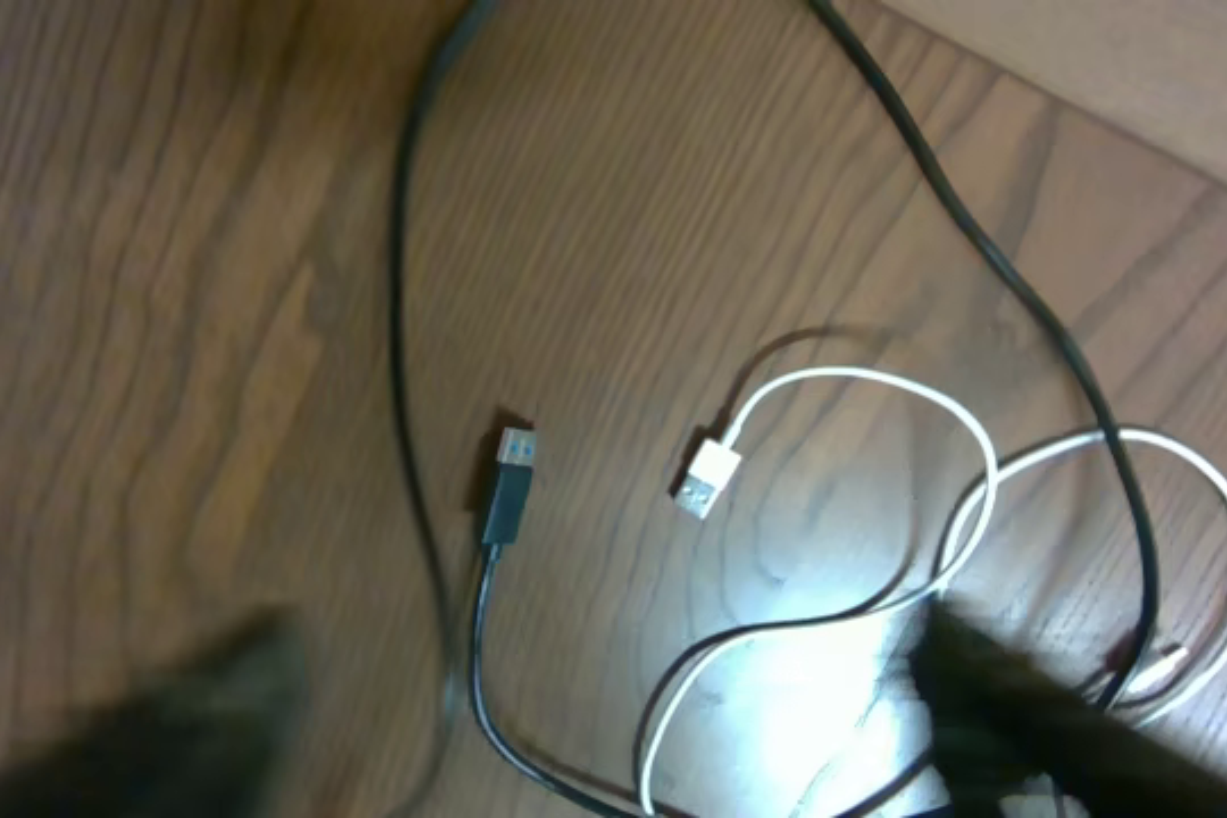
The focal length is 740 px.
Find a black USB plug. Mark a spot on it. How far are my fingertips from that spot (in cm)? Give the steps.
Where the fingertips would meet: at (582, 676), depth ≈ 9.5 cm
Black USB plug: at (516, 439), depth ≈ 24.9 cm
Ahead = object depth - fingertip depth = 24.9 - 9.5 = 15.4 cm
Right of the fingertips ≈ -2.2 cm
Down from the fingertips ≈ -2.3 cm
Total distance = √(ahead² + right² + down²) = √(15.4² + (-2.2)² + (-2.3)²) = 15.7 cm
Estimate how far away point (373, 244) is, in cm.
24.6
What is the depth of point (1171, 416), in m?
0.25
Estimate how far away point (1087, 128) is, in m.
0.24
